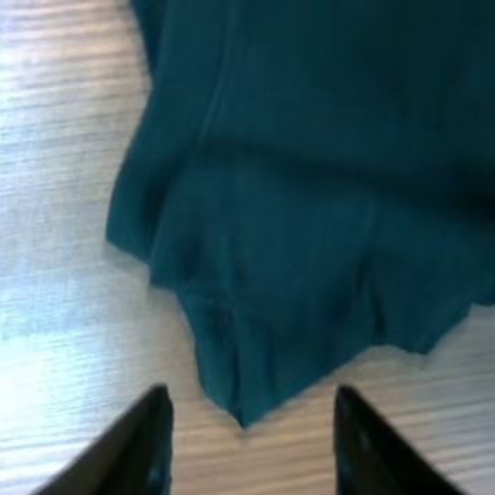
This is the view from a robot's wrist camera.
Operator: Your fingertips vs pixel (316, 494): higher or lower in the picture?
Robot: Higher
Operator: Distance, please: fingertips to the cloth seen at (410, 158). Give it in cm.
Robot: Approximately 10.3 cm
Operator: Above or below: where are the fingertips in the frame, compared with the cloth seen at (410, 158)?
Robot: Below
